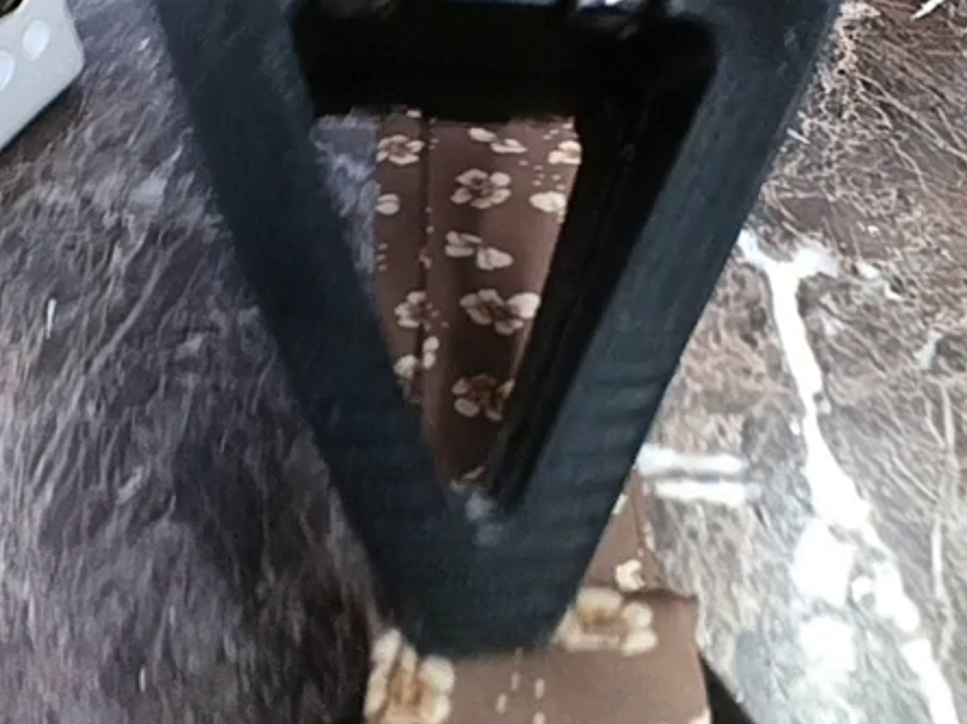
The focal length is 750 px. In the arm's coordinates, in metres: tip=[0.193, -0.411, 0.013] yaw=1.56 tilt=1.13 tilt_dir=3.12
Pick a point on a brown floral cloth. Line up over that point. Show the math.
Brown floral cloth: pixel (596, 714)
Going straight down, the gripper lands at: (540, 676)
Offset right in the image ≈ 0.005 m
Offset up in the image ≈ -0.009 m
Image right, in the arm's axes = (cos(yaw), sin(yaw)) = (cos(1.56), sin(1.56)) = (0.011, 1.000)
Image up, in the arm's axes = (-sin(yaw), cos(yaw)) = (-1.000, 0.011)
Move = offset right × image right + offset up × image up = 0.005 × (0.011, 1.000) + (-0.009) × (-1.000, 0.011) = (0.009, 0.005) m
New position = tip + move = (0.193, -0.411) + (0.009, 0.005) = (0.202, -0.406) m
Distance to move = √(0.009² + 0.005²) = 0.010 m
Lined up before moving (within 0.02 m)? 0.010 < 0.02, so yes
